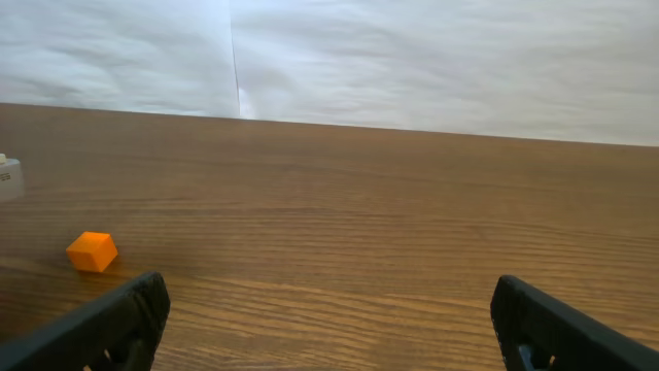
- gripper lateral delta to the orange cube at (x=93, y=253): 22.0 cm to the left
- the orange cube at (x=93, y=253) forward distance from tips along the tool axis: 16.7 cm
